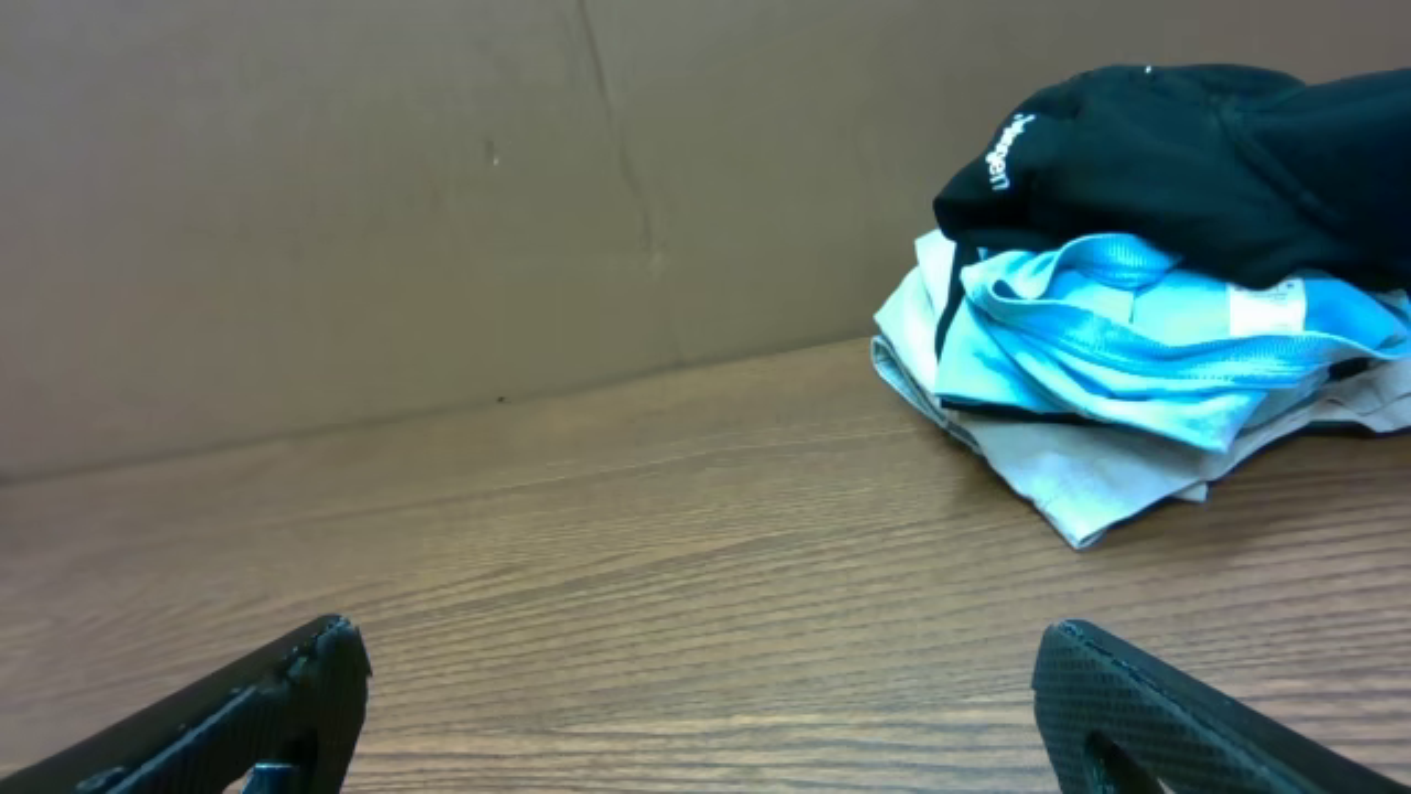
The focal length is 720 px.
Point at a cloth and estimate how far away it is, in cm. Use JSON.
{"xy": [1110, 338], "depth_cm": 32.1}
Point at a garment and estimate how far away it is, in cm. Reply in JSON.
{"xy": [1226, 162], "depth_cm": 30.2}
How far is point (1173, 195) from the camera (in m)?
0.31
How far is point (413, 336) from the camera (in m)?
0.66
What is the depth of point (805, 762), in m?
0.28
